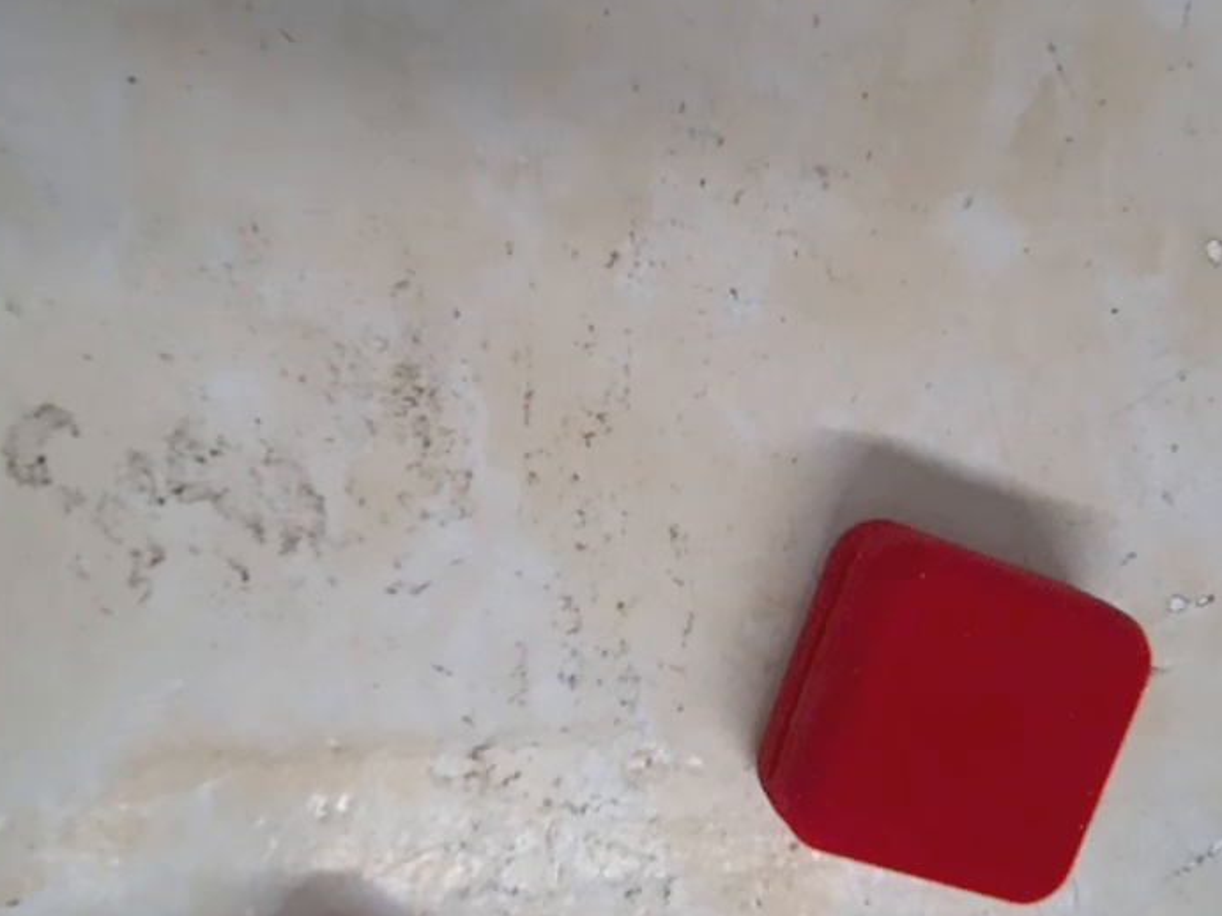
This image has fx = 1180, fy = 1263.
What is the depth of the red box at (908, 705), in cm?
21.1
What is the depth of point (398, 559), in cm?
19.6
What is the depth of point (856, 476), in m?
0.213
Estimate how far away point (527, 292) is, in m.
0.192
